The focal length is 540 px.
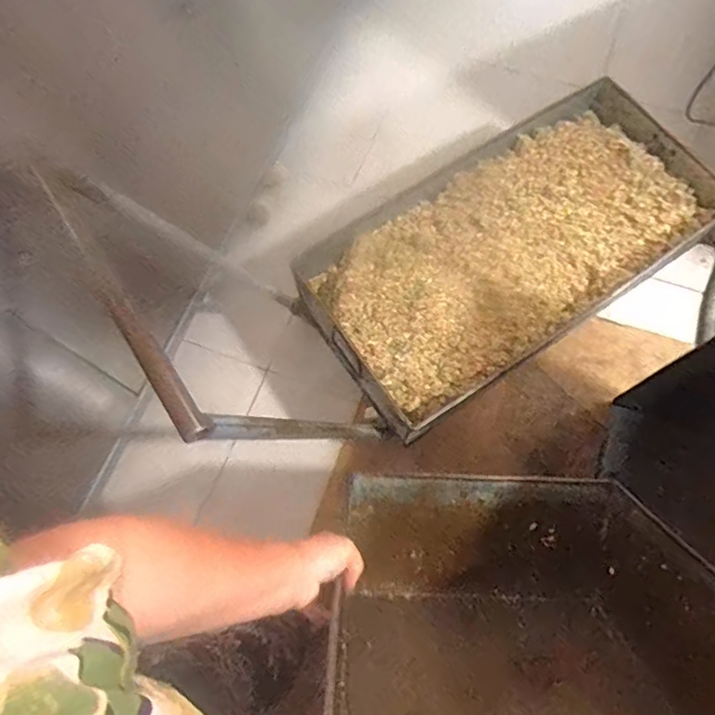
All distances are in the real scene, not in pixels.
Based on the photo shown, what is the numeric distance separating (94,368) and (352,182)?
3.455 ft

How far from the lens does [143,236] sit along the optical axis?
95.4 centimetres

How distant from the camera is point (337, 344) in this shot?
3.884 feet

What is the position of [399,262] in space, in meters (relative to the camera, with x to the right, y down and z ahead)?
(0.097, -0.217, 1.229)

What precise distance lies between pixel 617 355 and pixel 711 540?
1.799ft

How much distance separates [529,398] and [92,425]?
3.467ft

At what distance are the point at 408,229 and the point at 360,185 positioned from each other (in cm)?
57.9

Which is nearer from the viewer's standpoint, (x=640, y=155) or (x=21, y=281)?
(x=21, y=281)

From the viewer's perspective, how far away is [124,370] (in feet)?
3.676

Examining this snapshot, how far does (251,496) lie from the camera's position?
59.08 inches

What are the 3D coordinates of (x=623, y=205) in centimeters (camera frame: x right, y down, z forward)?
(63.0, -36.1, 127.5)

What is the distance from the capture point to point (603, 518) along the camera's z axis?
85.7 centimetres

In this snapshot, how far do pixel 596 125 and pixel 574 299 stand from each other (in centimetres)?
50.1

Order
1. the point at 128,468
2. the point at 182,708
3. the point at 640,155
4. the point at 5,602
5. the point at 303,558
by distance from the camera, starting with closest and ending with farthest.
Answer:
1. the point at 5,602
2. the point at 182,708
3. the point at 303,558
4. the point at 640,155
5. the point at 128,468

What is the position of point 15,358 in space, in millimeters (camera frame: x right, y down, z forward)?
(-580, 2, 930)

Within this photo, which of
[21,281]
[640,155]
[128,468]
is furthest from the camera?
[128,468]

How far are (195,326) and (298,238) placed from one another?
1.743 ft

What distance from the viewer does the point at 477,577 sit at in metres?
0.887

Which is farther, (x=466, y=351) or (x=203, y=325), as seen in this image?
(x=203, y=325)

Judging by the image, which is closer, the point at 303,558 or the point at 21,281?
the point at 303,558

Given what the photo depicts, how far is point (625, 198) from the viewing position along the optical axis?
1.273m

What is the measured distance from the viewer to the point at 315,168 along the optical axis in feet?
5.551

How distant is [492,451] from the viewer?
1.397 metres
